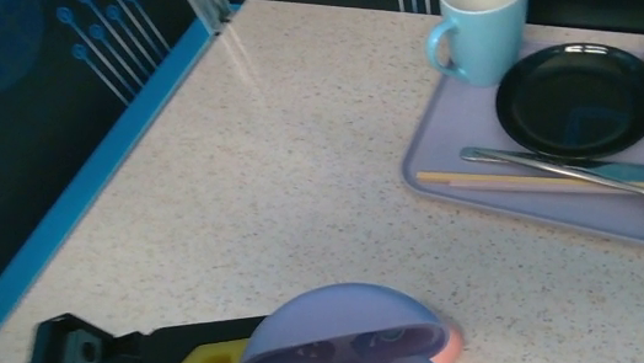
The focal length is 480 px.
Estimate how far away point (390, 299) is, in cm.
10.5
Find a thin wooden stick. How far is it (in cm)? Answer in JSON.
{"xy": [499, 179], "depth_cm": 45.6}
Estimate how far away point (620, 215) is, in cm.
41.9
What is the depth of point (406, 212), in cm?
48.0
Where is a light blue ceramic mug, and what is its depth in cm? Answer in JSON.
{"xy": [481, 16], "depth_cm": 43.7}
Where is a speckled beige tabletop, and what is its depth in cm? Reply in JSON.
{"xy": [327, 158], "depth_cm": 53.9}
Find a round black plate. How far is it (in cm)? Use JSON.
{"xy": [579, 99], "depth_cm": 47.5}
